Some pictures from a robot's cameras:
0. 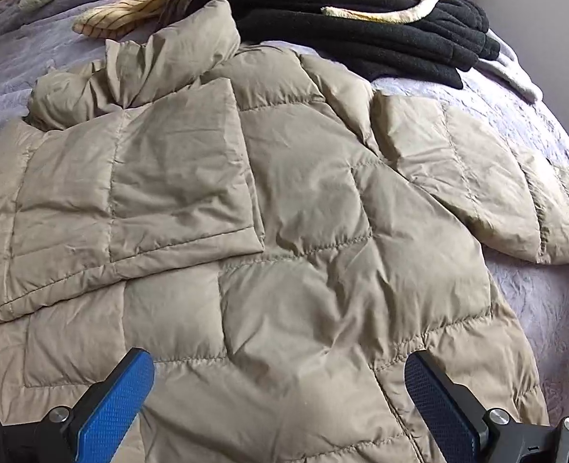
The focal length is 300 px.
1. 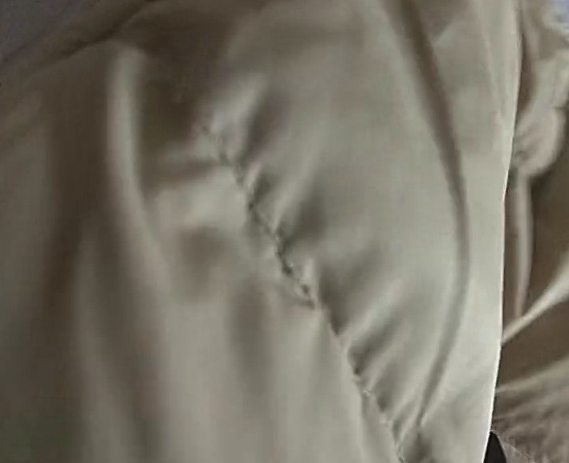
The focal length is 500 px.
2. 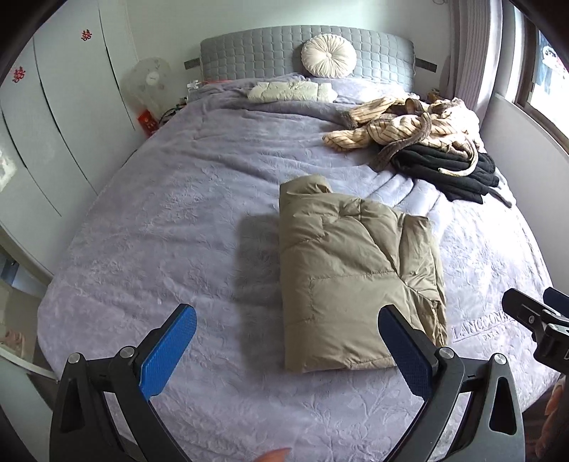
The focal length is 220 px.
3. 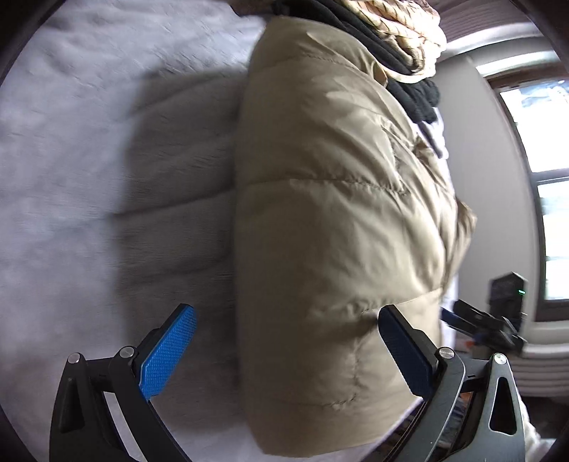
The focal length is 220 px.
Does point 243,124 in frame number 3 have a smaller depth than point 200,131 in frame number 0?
Yes.
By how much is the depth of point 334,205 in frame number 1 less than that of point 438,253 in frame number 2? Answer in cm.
26.6 centimeters.
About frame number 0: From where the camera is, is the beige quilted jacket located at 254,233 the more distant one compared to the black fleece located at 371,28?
No.
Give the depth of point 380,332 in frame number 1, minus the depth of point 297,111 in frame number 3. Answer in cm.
-3.3 centimeters.
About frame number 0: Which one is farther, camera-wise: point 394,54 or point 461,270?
Point 394,54.
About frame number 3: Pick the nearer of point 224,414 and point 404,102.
Point 224,414.
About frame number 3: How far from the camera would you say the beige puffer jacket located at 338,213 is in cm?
11.2 centimeters.
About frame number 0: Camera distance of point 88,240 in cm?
15.9 centimeters.
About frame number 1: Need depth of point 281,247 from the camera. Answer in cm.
8.3 centimeters.
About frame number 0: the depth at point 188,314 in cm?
15.7 centimeters.
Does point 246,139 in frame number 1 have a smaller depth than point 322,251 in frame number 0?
Yes.
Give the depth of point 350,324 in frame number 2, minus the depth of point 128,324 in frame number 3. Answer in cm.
13.7 centimeters.
